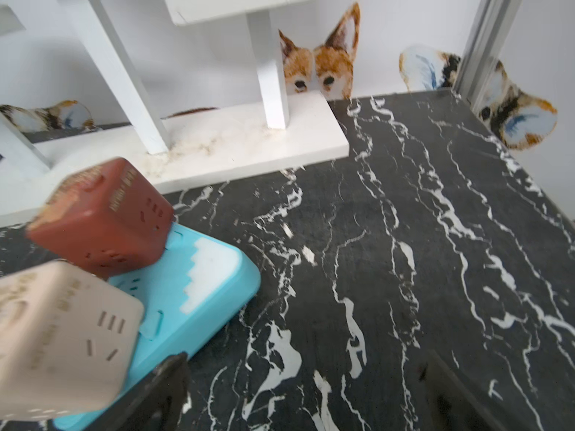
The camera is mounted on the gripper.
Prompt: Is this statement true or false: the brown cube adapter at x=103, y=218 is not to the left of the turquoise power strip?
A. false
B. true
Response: A

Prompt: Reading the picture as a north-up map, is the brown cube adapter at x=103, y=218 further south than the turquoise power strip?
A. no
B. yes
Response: A

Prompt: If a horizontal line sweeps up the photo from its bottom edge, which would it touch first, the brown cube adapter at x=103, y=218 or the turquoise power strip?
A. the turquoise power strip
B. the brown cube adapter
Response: A

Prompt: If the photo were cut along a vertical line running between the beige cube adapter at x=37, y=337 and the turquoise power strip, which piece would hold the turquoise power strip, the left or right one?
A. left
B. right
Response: B

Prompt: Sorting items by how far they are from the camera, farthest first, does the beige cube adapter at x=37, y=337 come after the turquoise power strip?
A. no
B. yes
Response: B

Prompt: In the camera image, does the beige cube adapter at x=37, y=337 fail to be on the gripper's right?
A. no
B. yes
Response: B

